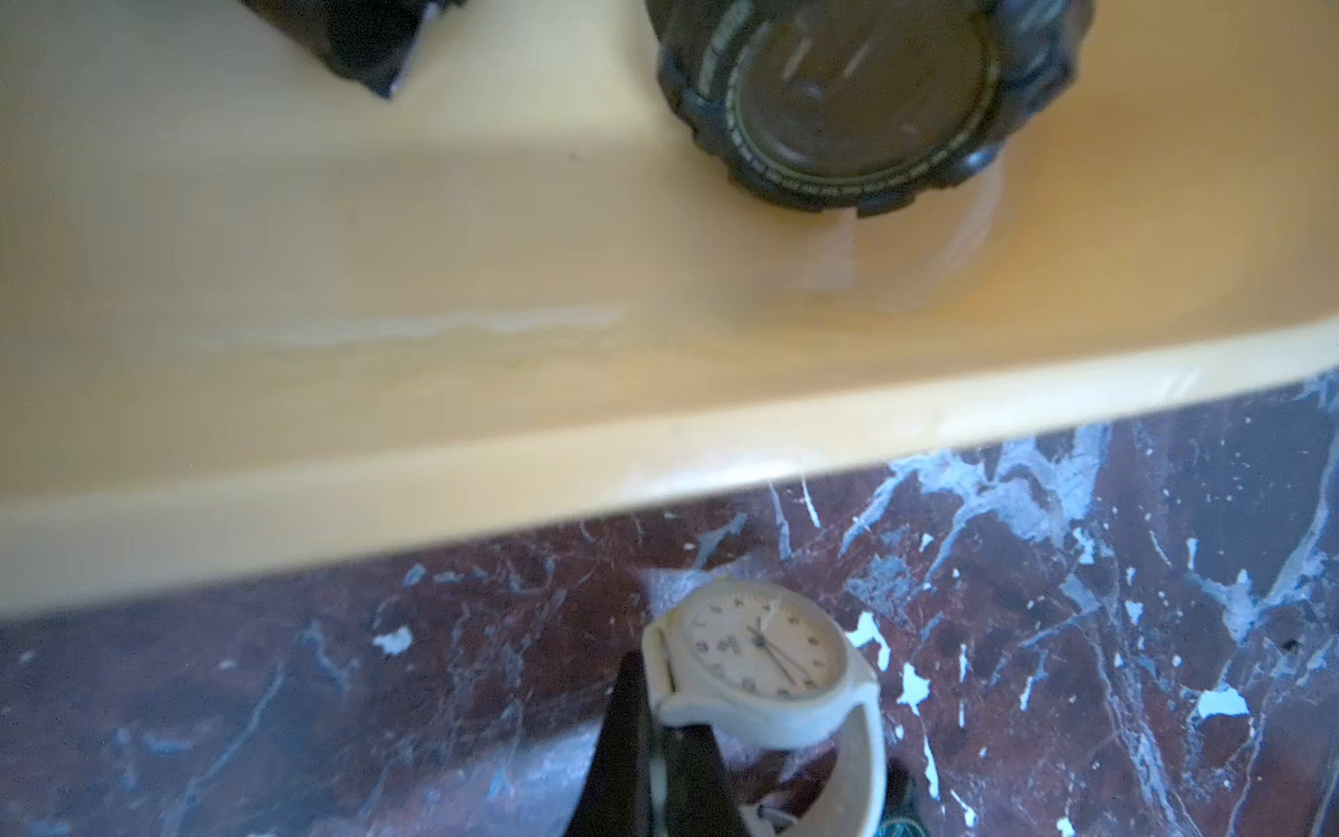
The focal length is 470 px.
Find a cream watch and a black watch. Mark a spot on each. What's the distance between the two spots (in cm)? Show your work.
Cream watch: pixel (806, 690), depth ≈ 7.2 cm
Black watch: pixel (853, 102), depth ≈ 7.3 cm
Offset in the image plane ≈ 8.6 cm
Depth offset = 7.3 − 7.2 = 0.1 cm
Straight-line distance = √(offset in the image plane² + depth offset²) = √(8.6² + 0.1²) = 8.6 cm
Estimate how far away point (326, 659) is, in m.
0.089
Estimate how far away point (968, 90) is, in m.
0.067
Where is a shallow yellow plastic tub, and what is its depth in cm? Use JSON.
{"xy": [365, 323], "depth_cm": 8.0}
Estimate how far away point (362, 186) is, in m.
0.079
